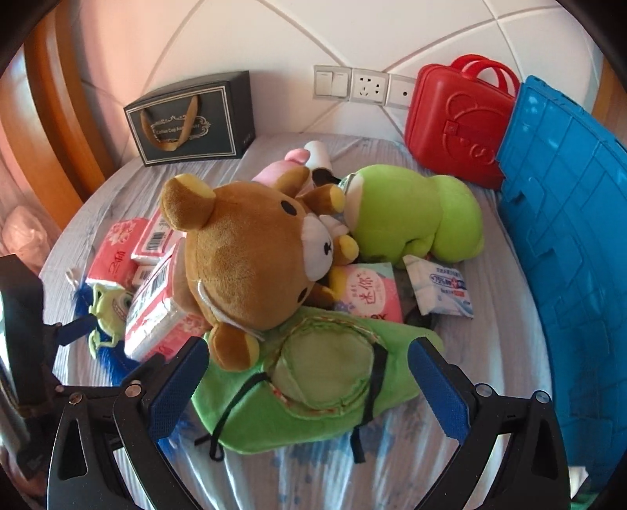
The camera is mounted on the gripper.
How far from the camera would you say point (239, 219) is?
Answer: That's 14.4 cm.
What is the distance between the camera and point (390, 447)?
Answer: 18.5 cm from the camera.
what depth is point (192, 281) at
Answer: 15.6 cm, roughly.
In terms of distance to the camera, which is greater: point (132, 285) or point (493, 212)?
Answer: Point (493, 212).
